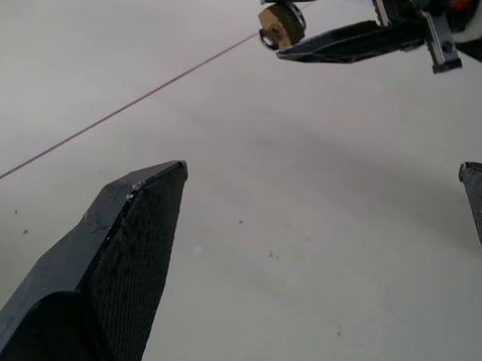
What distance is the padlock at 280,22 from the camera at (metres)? approx. 0.216 metres
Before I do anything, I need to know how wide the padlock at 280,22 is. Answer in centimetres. approx. 2.6 centimetres
